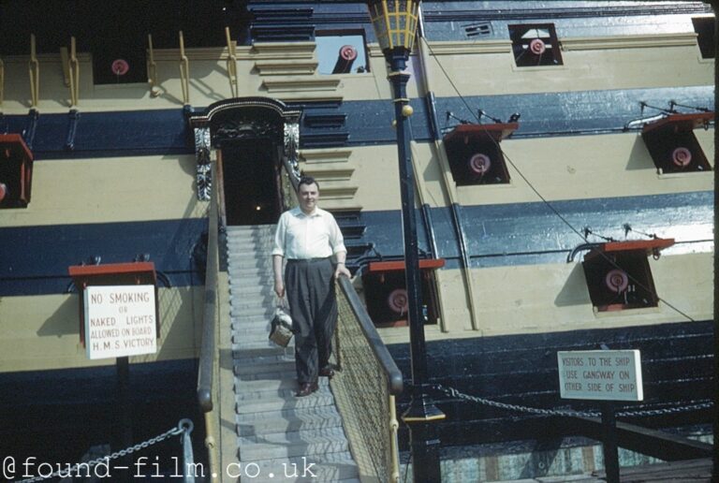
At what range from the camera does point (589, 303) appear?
39.3 ft

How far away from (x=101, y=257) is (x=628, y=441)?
7587 millimetres

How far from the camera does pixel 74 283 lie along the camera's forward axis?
36.0 ft

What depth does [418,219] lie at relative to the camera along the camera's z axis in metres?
12.1

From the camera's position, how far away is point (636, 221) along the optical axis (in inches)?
494

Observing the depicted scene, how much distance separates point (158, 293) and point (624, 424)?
6.62 metres

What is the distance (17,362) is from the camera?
420 inches

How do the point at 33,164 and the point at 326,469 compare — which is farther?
the point at 33,164

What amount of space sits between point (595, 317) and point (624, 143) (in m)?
3.12

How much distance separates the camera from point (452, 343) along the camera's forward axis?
11.3 metres

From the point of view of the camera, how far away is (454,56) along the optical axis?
1323 cm

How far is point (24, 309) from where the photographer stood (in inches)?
432

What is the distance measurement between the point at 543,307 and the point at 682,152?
12.2 feet

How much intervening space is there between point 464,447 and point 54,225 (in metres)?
6.75

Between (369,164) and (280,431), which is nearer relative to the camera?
(280,431)

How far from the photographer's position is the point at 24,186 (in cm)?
1138

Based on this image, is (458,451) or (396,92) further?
(458,451)

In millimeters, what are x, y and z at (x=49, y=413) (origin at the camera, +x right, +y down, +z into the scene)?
(-4210, 2331, 10609)

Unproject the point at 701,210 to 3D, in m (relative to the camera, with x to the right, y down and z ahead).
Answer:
(5.59, -0.51, 12.77)

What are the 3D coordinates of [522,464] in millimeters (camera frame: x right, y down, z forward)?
(2313, 3161, 11070)

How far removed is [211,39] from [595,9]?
6.71 meters
